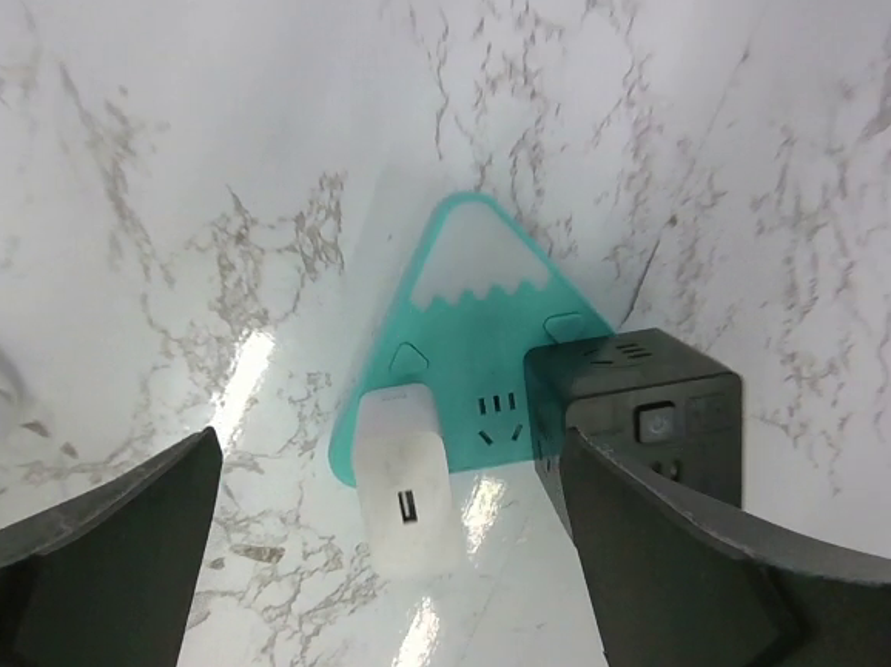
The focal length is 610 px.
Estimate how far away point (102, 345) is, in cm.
29.3
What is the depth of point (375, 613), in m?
0.296
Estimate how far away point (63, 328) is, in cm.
29.3
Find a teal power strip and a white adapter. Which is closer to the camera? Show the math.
Teal power strip: at (463, 347), depth ~ 24.5 cm
White adapter: at (396, 450), depth ~ 20.1 cm
Compare the depths: 20.1 < 24.5
Answer: white adapter
